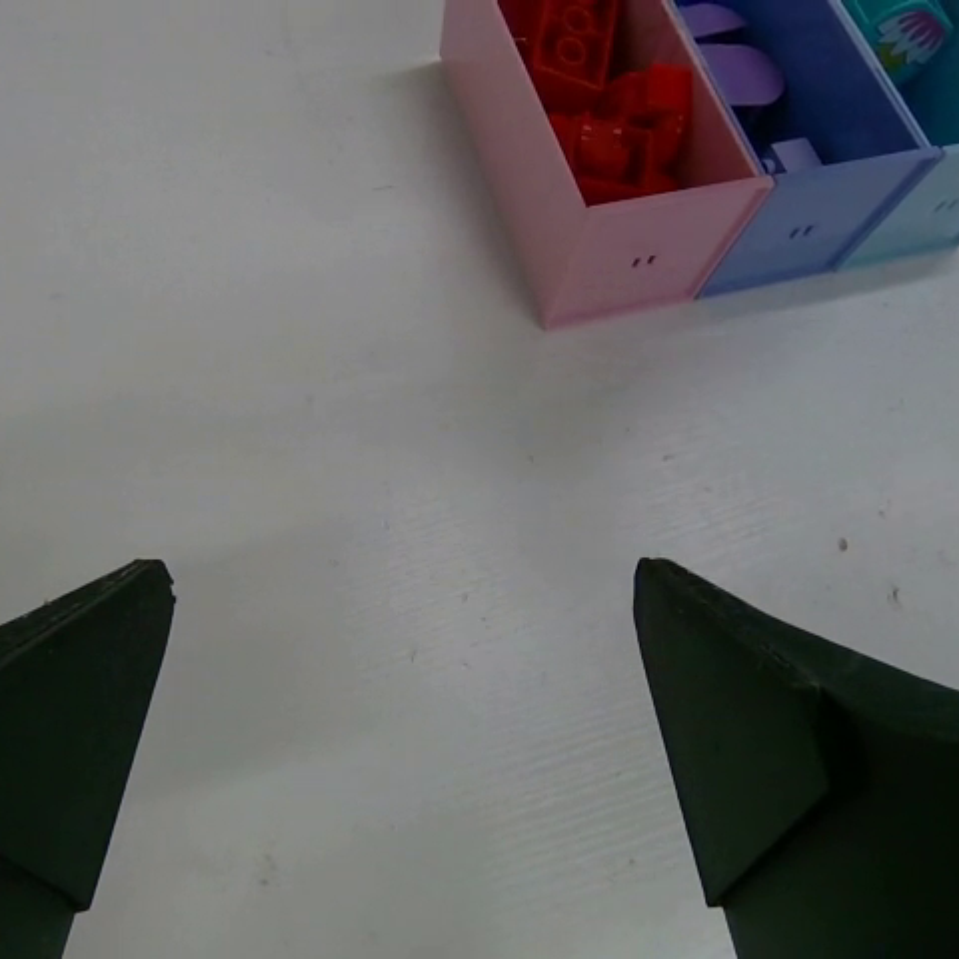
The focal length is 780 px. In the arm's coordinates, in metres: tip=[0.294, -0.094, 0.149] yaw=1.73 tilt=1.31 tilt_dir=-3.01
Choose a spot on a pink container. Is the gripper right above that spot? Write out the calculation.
Pink container: at (632, 254)
Where the gripper would land: (379, 698)
Gap right in the picture ≈ 0.095 m
Gap up in the picture ≈ 0.162 m
Picture right, in the arm's axes = (cos(yaw), sin(yaw)) = (cos(1.73), sin(1.73)) = (-0.159, 0.987)
Picture up, in the arm's axes = (-sin(yaw), cos(yaw)) = (-0.987, -0.159)
Move = gap right × picture right + gap up × picture up = 0.095 × (-0.159, 0.987) + 0.162 × (-0.987, -0.159) = (-0.175, 0.068) m
Goal = tip + move = (0.294, -0.094) + (-0.175, 0.068) = (0.119, -0.026) m
Length of the move = √((-0.175)² + 0.068²) = 0.188 m
Lined up (within 0.02 m)? 0.188 ≥ 0.02, so no
